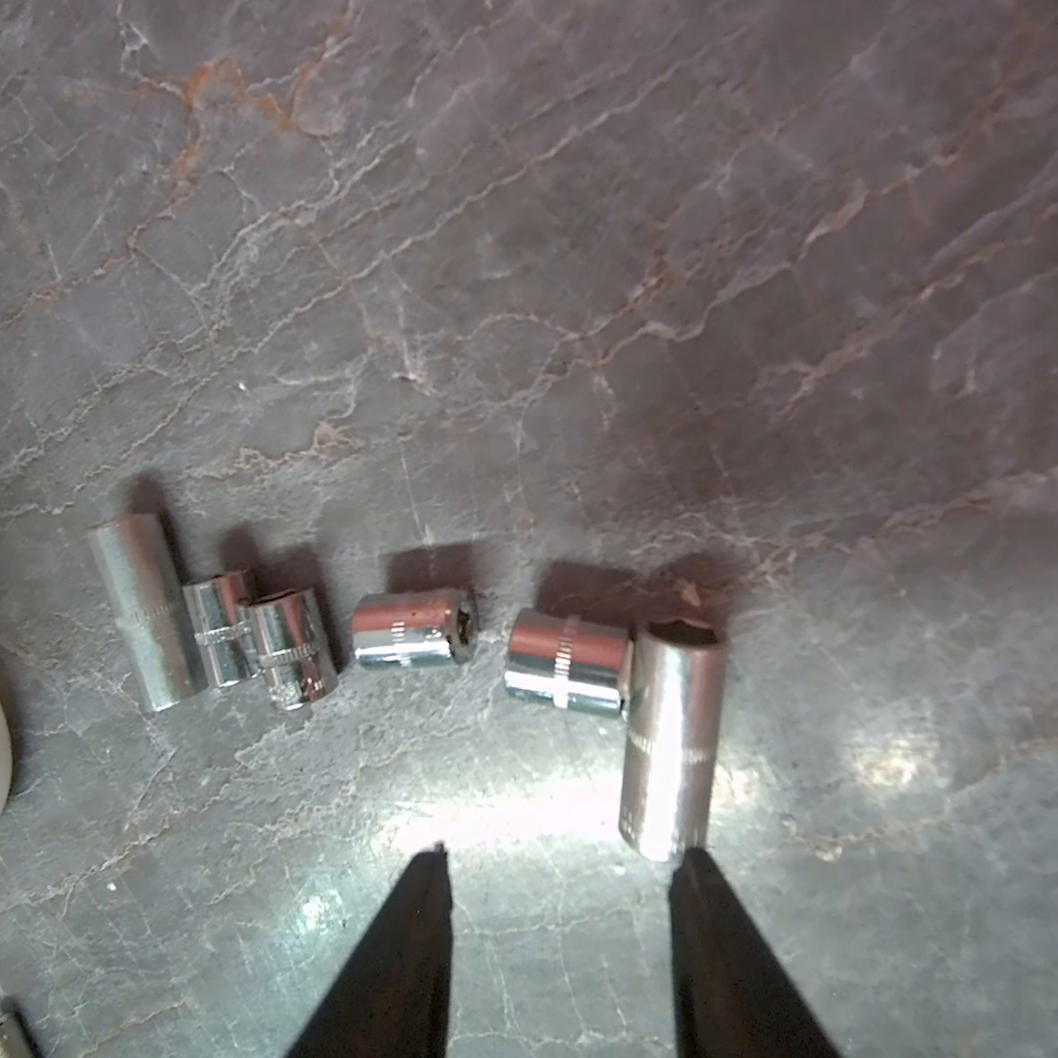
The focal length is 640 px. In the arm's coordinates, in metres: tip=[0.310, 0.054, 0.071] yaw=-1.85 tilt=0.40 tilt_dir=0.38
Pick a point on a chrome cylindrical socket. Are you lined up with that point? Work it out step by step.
Chrome cylindrical socket: at (680, 654)
Spot straight below the gripper: (613, 737)
Gap right in the picture ≈ 0.014 m
Gap up in the picture ≈ 0.021 m
Picture right, in the arm's axes = (cos(yaw), sin(yaw)) = (cos(-1.85), sin(-1.85)) = (-0.276, -0.961)
Picture up, in the arm's axes = (-sin(yaw), cos(yaw)) = (0.961, -0.276)
Move = gap right × picture right + gap up × picture up = 0.014 × (-0.276, -0.961) + 0.021 × (0.961, -0.276) = (0.016, -0.019) m
Target = tip + move = (0.310, 0.054) + (0.016, -0.019) = (0.326, 0.035) m
Length of the move = √(0.016² + (-0.019)²) = 0.025 m
Lined up (within 0.02 m)? 0.025 ≥ 0.02, so no
